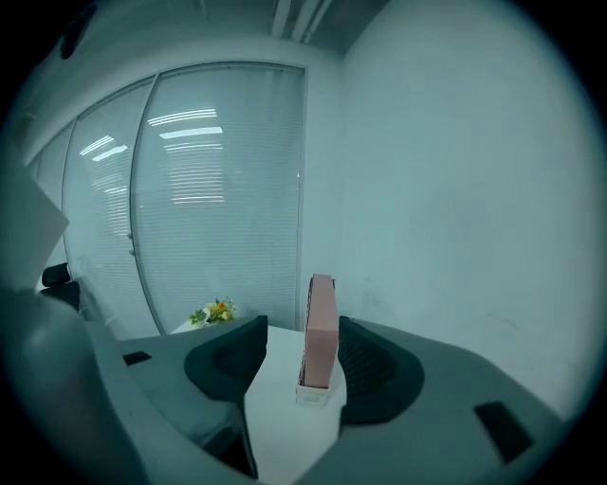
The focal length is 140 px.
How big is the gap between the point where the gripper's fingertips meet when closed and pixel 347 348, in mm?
48

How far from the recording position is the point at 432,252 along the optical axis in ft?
1.204

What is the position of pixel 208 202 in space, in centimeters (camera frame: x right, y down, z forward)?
(-54.0, -23.9, 70.5)

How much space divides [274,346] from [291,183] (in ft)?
2.761

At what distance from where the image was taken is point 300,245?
0.883 meters

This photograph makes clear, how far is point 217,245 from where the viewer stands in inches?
30.07

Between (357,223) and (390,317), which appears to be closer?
(390,317)

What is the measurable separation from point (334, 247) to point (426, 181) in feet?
2.098

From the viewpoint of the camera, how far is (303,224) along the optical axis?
84.8cm

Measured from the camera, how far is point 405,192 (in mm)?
457

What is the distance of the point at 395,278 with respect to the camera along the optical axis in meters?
0.515

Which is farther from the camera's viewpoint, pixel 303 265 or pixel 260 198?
pixel 303 265

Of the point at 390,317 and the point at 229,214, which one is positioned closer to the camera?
the point at 390,317

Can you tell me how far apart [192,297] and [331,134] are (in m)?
1.413

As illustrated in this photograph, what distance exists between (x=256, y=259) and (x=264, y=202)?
344 mm

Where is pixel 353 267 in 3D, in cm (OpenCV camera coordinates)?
(29.5, 13.9, 80.9)

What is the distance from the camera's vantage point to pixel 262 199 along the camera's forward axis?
0.789 m

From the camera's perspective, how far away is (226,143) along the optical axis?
66.4 centimetres

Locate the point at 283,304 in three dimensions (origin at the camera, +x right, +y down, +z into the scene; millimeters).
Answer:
(-142, 424, 949)

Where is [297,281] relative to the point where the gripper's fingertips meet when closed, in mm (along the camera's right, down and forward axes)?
(-33, 201, 833)

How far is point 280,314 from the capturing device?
3.147 ft

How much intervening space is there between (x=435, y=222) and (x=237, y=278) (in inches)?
39.30

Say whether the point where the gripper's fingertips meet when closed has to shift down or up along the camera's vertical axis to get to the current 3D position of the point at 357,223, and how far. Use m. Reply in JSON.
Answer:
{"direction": "up", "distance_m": 0.172}

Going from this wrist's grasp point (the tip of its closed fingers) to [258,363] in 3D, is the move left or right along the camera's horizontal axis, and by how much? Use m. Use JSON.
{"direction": "left", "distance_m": 0.022}

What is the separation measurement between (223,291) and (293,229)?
1.965 feet
